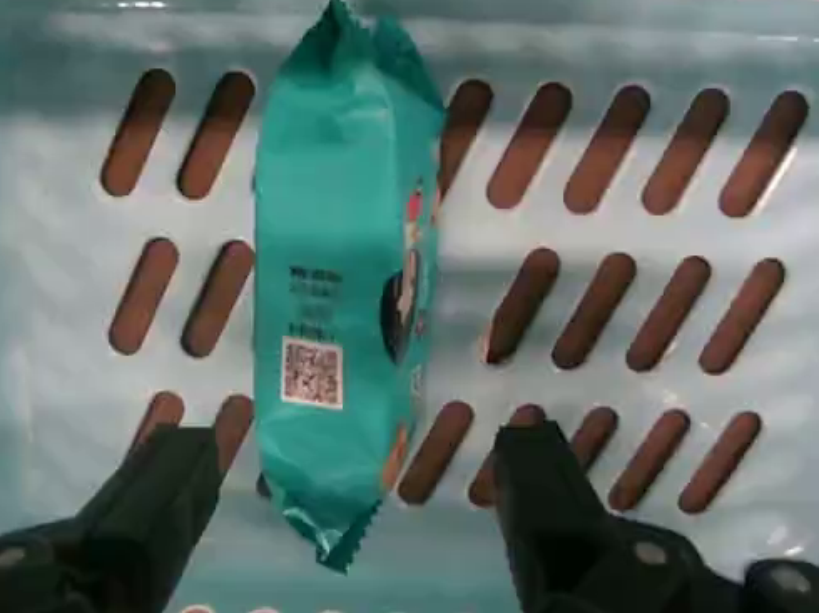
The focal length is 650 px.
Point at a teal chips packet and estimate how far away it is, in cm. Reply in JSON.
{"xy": [346, 281], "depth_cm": 13.8}
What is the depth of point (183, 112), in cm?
17.8
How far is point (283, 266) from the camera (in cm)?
14.2
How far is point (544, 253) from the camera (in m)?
0.18
